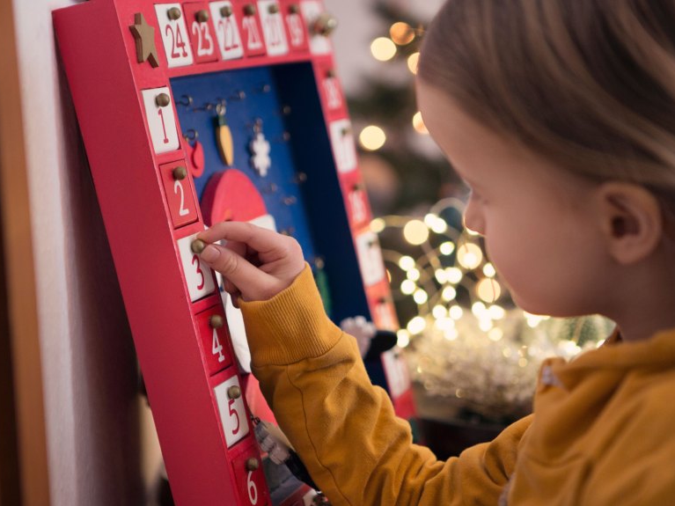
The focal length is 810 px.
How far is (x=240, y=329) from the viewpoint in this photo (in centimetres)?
81

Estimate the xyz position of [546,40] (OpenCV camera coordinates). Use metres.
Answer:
(0.14, -0.14, 0.55)

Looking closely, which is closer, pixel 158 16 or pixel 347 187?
pixel 158 16

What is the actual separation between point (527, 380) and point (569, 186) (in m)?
0.70

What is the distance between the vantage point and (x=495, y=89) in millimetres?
572

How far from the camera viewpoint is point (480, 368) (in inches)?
49.5

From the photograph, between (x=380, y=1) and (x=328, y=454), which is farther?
(x=380, y=1)

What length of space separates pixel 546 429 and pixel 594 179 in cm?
18

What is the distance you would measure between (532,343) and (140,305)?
2.66 feet

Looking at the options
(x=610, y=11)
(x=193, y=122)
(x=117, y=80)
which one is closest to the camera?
(x=610, y=11)

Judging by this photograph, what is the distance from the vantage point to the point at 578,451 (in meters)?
0.57

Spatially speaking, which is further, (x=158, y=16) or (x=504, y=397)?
(x=504, y=397)

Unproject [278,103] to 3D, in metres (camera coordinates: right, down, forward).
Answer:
(-0.08, -0.20, 1.06)

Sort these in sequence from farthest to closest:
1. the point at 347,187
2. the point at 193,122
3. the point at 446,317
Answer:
the point at 446,317, the point at 347,187, the point at 193,122

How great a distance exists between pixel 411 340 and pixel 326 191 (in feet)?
2.53

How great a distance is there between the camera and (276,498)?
2.59 ft

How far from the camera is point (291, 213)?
1.04 m

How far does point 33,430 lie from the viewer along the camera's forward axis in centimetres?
63

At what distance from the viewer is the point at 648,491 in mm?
516

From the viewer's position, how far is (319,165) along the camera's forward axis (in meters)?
1.08

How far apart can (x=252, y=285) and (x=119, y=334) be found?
174 mm

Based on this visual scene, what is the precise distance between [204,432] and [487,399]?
2.15 feet

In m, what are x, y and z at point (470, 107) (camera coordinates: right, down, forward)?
(0.10, -0.11, 0.59)
